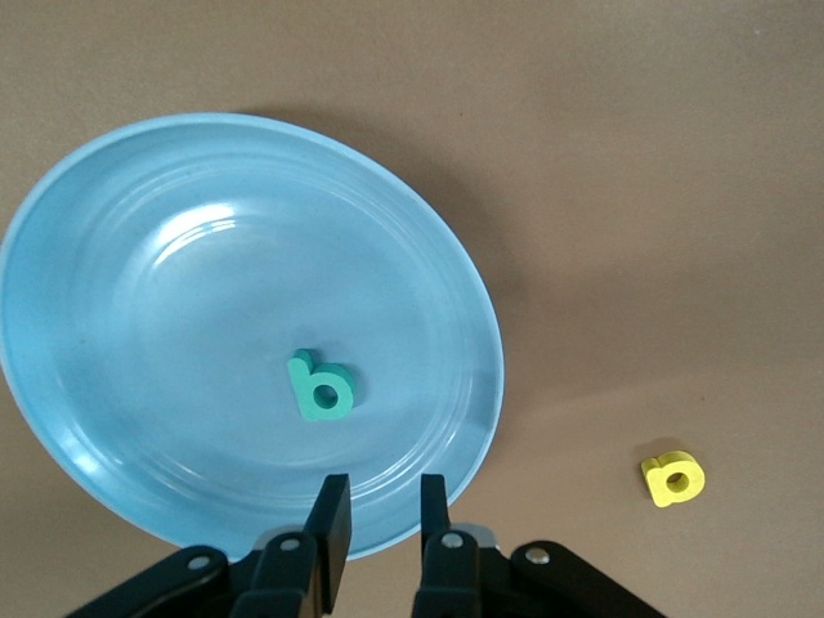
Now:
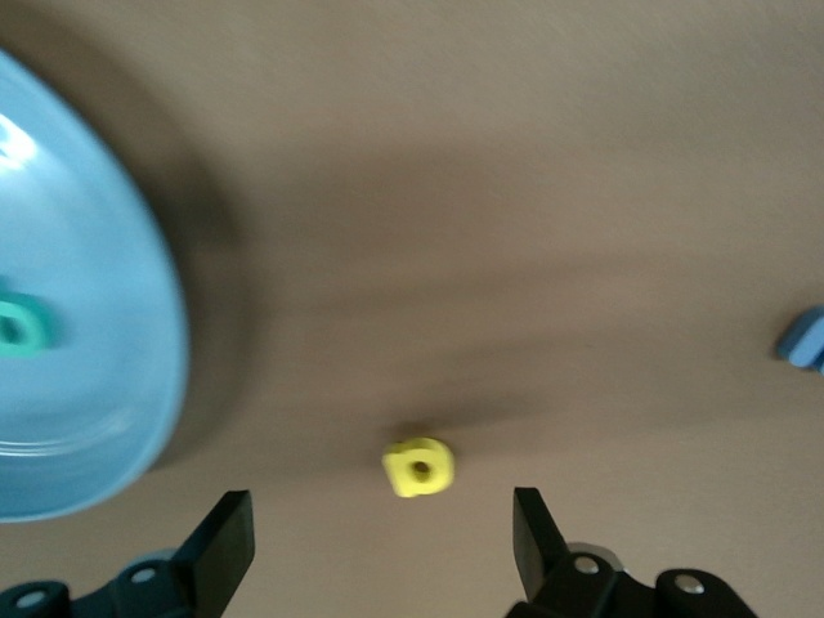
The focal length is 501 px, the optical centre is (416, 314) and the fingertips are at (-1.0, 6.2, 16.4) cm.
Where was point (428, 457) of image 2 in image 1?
[682, 467]
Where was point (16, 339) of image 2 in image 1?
[332, 404]
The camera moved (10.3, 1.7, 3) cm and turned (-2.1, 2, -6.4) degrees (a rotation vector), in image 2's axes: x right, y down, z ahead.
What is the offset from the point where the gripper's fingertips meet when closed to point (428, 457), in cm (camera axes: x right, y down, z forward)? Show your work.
Same point in image 1: (682, 467)
Lens distortion: small
With the camera's turn undone = (682, 467) rotated by (2.1, -2, 6.4) degrees = (640, 472)
Shift in x = 640 - 428 = 212 px
Pixels from centre = 640 - 416 = 224 px
Depth = (focal length × move right - pixels from centre × move ahead) / shift = (501 × 10.3 - 224 × 3) / 212 = (5160.3 - 672) / 212 = 4488.3 / 212 = 21.2 cm
Right of the camera = (x - centre x) × depth / focal length = (428 - 416) × 21.2 / 501 = 0.5 cm
Down from the camera = (y - centre y) × depth / focal length = (457 - 314) × 21.2 / 501 = 6.1 cm
Offset = (right, down, depth) - fingertips = (0.5, 6.1, 21.2) - (-1.0, 6.2, 16.4) = (1.5, -0.1, 4.8) cm
Is that point where the fingertips would close? no
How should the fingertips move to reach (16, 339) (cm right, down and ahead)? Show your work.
Same point in image 1: (332, 404)
Lens distortion: small
With the camera's turn undone = (332, 404) rotated by (2.1, -2, 6.4) degrees = (306, 375)
Shift in x = 306 - 16 = 290 px
Pixels from centre = 306 - 416 = -110 px
Depth = (focal length × move right - pixels from centre × move ahead) / shift = (501 × 10.3 - (-110) × 3) / 290 = (5160.3 - (-330)) / 290 = 5490.3 / 290 = 18.9 cm
Right of the camera ≈ -15.3 cm
Down from the camera ≈ 0.9 cm
Offset = (right, down, depth) - fingertips = (-15.3, 0.9, 18.9) - (-1.0, 6.2, 16.4) = (-14.3, -5.3, 2.5) cm
Is that point where the fingertips would close? no
